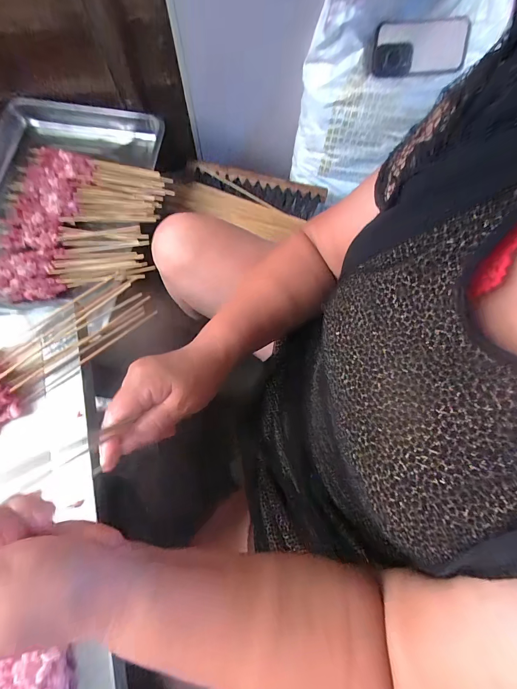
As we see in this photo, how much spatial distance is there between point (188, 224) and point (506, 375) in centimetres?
36.0

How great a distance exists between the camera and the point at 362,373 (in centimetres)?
25.8

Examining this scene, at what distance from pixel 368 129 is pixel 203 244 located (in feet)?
1.672

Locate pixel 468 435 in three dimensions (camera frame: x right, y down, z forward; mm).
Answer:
(122, 53, 191)

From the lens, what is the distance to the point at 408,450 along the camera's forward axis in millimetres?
217

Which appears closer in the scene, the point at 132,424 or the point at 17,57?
the point at 132,424

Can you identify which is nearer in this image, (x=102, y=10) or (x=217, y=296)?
(x=217, y=296)

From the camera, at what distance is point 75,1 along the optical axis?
22.07 inches

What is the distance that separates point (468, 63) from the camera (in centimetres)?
62.6

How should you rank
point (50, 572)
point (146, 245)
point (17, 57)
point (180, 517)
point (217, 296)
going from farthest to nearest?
point (17, 57), point (146, 245), point (180, 517), point (217, 296), point (50, 572)

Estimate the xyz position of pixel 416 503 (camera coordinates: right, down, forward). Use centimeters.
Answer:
(10.2, 10.2, 21.1)

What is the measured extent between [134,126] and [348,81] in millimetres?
431

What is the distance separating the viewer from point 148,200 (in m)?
0.588

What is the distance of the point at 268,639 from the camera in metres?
0.200

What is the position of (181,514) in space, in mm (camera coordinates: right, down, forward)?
(-118, 260, 502)

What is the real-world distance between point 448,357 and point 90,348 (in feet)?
1.070

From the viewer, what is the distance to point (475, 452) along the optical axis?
0.186 meters

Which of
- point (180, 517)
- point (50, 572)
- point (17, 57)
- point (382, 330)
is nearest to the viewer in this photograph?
point (50, 572)

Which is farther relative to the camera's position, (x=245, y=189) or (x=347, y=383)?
(x=245, y=189)

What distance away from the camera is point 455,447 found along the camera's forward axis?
7.68 inches

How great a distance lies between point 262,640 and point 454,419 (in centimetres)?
17.7

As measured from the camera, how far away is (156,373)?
10.82 inches

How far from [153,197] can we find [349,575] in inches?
24.07
